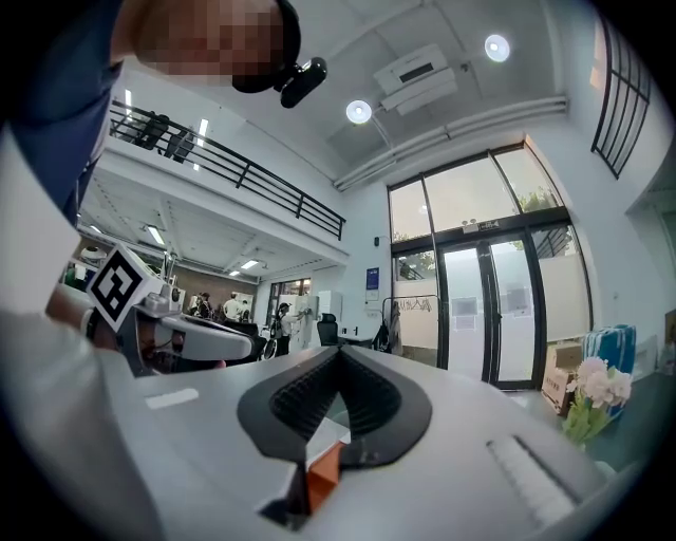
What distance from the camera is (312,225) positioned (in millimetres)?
3254

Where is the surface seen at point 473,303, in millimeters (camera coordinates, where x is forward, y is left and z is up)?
(1972, -2000, -544)

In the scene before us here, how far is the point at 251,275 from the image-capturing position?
608.4cm

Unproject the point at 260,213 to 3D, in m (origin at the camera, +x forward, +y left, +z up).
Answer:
(2.320, 1.297, 0.863)

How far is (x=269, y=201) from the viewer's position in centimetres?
258.7

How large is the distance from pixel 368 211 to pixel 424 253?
5.285 feet

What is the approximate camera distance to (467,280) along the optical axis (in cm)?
211.8

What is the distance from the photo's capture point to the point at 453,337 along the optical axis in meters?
2.047

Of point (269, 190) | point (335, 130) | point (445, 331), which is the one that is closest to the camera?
point (445, 331)

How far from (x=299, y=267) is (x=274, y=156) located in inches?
121.30

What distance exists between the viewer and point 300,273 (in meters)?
4.809

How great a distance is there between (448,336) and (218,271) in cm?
752.9

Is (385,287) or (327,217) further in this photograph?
(327,217)

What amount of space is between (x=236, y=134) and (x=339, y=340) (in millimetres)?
4379

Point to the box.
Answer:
(322, 471)

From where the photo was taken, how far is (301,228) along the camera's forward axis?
2797 mm

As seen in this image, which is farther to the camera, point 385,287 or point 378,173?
point 378,173

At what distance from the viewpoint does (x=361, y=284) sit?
3185 mm
